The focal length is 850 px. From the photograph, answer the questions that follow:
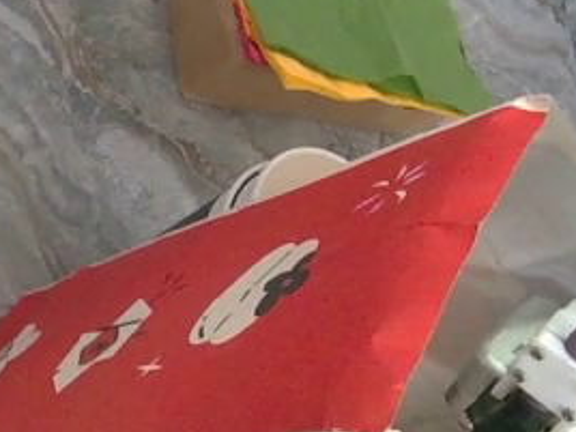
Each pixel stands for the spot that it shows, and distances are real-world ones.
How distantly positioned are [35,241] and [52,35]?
0.382ft

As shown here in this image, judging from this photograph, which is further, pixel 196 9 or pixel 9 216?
pixel 196 9

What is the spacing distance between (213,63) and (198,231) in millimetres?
211

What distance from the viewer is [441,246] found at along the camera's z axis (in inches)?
6.55

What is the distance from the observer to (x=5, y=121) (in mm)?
406

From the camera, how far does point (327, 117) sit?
1.824 ft

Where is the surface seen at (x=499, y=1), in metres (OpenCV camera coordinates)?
(0.191, -0.196, 0.787)

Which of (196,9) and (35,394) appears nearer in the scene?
(35,394)

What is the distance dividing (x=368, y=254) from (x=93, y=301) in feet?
0.472

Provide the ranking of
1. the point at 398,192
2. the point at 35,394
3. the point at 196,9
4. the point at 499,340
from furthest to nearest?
the point at 196,9 → the point at 35,394 → the point at 499,340 → the point at 398,192

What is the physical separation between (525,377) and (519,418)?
0.012 meters

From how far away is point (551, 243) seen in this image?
10.00 inches

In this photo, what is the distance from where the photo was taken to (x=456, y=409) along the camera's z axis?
233 mm

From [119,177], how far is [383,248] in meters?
0.291

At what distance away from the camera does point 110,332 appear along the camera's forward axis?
0.253m

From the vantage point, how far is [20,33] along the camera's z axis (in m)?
0.426

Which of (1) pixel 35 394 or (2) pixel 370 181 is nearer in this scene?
(2) pixel 370 181

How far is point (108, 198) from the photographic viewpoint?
43.7cm

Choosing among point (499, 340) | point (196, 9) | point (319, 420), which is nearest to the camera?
point (319, 420)

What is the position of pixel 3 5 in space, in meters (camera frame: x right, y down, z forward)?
(-0.148, -0.110, 0.423)

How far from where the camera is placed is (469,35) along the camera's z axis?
734mm

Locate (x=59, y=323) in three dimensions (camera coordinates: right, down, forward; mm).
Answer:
(-83, 39, 301)

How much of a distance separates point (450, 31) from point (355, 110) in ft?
0.344
